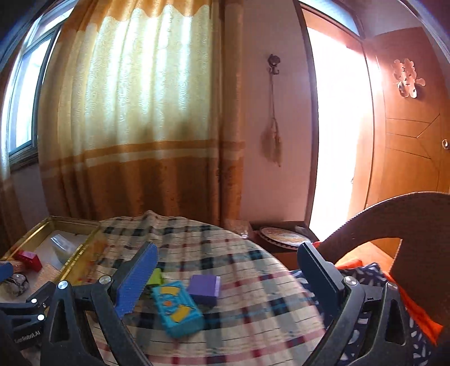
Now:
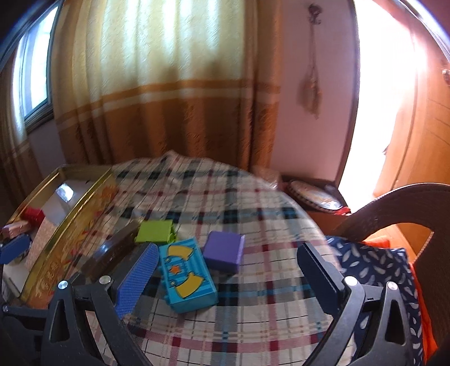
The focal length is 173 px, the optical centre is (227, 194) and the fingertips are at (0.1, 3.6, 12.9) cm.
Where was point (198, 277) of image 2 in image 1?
[187, 307]
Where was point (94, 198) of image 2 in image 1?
[88, 249]
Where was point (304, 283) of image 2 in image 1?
[273, 304]
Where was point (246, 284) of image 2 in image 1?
[225, 312]
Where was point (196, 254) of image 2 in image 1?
[182, 291]
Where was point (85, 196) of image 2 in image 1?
[81, 247]
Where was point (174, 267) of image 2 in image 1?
[167, 302]
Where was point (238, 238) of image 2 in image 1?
[215, 279]
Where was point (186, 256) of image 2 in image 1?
[175, 294]
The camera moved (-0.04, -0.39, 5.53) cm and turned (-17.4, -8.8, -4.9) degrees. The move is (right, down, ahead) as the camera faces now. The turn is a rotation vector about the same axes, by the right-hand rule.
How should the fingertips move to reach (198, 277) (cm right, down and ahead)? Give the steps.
In image 1: (187, 307)
Lens distortion: too large to triangulate
Depth by eye ≈ 13.2 cm
Right of the camera ≈ -2.4 cm
Down from the camera ≈ 7.0 cm
Offset = (right, down, depth) - fingertips = (-2.4, 7.0, 13.2) - (0.1, 3.6, 12.9) = (-2.5, 3.4, 0.3) cm
Is that point where the fingertips would close? no
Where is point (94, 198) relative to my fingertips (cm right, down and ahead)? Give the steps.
In image 1: (88, 249)
Lens distortion: too large to triangulate
Depth by eye ≈ 21.7 cm
Right of the camera ≈ -21.2 cm
Down from the camera ≈ 0.7 cm
Offset = (right, down, depth) - fingertips = (-21.2, 0.7, 21.7) - (0.1, 3.6, 12.9) = (-21.3, -2.9, 8.8) cm
Is that point where the fingertips would close? no
